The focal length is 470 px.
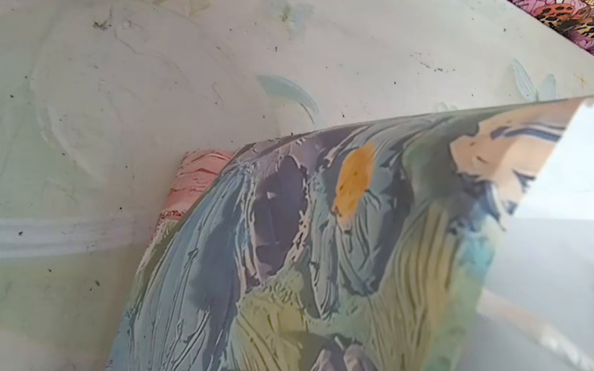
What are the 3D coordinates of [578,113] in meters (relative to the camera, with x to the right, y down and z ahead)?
(0.063, -0.015, 0.095)

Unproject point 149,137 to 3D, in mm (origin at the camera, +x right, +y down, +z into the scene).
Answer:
(-85, -29, 316)

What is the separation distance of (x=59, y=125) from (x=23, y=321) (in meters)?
0.096

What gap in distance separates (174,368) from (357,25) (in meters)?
0.309

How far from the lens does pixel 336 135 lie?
0.161 meters

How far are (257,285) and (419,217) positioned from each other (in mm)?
76

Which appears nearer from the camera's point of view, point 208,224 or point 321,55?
point 208,224

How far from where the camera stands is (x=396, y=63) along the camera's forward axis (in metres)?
0.432

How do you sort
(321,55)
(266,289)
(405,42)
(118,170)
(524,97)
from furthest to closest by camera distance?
(524,97)
(405,42)
(321,55)
(118,170)
(266,289)

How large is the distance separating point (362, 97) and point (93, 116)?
7.99 inches

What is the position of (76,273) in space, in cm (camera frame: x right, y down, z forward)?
(-11.3, 4.3, 29.1)

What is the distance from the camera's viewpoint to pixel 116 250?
30.1 cm

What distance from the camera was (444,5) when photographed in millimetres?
479

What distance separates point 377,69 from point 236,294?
296 millimetres

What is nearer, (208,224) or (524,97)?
(208,224)

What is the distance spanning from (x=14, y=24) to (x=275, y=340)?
237 millimetres

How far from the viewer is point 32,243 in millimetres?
283

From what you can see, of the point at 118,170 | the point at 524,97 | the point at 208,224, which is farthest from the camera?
the point at 524,97

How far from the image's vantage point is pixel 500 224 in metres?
0.081

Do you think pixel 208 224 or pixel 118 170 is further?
pixel 118 170

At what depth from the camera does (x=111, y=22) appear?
31.3cm

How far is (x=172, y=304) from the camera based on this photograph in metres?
0.213

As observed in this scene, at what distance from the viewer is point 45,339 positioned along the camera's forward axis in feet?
0.922
